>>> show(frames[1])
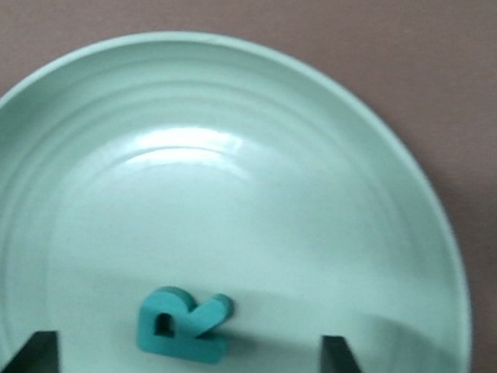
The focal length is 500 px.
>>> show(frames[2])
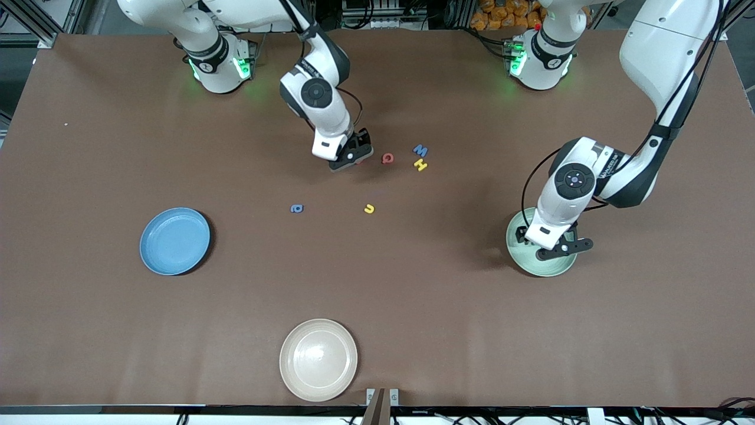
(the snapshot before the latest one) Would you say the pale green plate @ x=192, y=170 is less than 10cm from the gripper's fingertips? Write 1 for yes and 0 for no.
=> 1
